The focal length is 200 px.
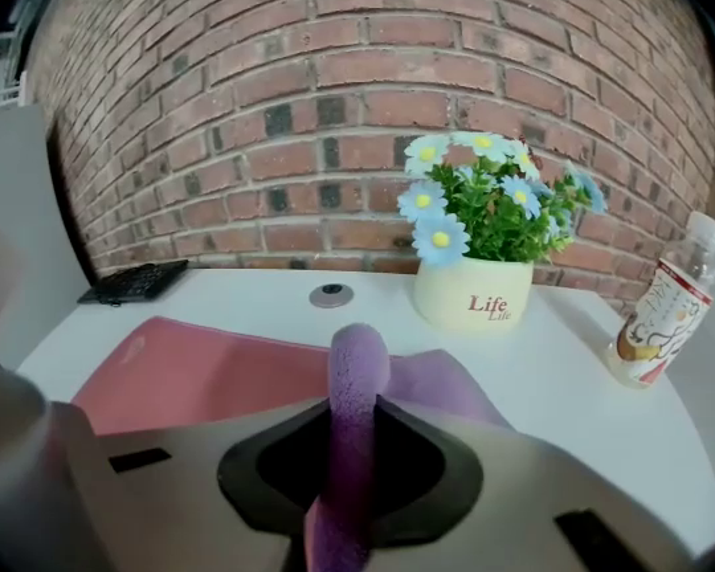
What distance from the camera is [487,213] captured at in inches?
5.33

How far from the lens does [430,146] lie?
0.375ft

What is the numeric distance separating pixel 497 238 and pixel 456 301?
67 mm

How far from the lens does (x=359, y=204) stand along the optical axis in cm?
28.3

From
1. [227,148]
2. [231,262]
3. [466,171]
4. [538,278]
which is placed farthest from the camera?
[231,262]

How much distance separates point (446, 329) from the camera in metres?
0.193

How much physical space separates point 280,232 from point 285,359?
0.228 metres

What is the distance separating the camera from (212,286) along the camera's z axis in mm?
299

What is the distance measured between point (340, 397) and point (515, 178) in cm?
17.9

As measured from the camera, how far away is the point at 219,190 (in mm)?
290

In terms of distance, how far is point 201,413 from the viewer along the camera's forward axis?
11.8 cm

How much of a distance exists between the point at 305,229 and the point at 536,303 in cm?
36.5

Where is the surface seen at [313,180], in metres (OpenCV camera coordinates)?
(-0.064, -0.154, 0.272)

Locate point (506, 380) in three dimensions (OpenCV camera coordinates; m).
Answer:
(0.128, 0.080, 0.138)

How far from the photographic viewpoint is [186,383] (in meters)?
0.140

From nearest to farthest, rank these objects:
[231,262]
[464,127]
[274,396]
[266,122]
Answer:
[274,396]
[464,127]
[266,122]
[231,262]

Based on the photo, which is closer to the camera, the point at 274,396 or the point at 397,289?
the point at 274,396

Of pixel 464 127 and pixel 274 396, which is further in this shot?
pixel 464 127

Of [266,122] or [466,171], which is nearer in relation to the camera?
[466,171]

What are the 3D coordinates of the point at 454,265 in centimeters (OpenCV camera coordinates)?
(8.7, -1.9, 16.9)

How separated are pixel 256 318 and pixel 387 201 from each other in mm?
236

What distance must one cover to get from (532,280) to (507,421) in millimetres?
303

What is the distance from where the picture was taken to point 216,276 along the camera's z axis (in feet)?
1.091
